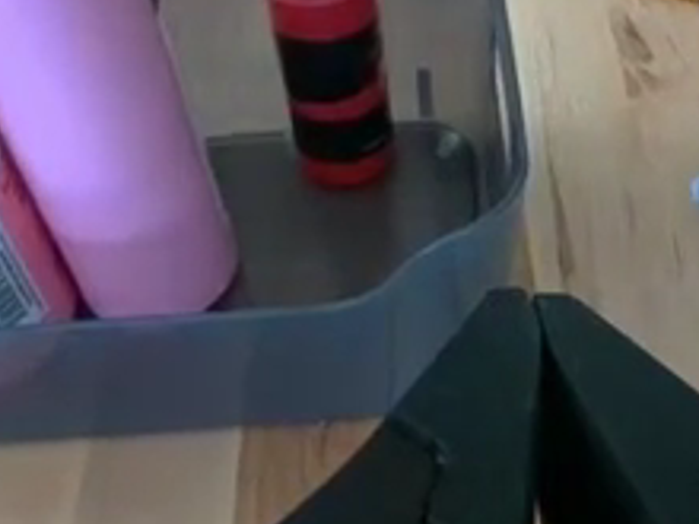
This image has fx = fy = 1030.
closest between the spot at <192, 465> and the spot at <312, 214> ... the spot at <192, 465>
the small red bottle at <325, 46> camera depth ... 12 in
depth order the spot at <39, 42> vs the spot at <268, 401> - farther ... the spot at <268, 401>
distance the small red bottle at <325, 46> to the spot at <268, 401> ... 4 in
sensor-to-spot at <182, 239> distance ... 12 in
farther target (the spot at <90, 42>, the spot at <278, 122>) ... the spot at <278, 122>
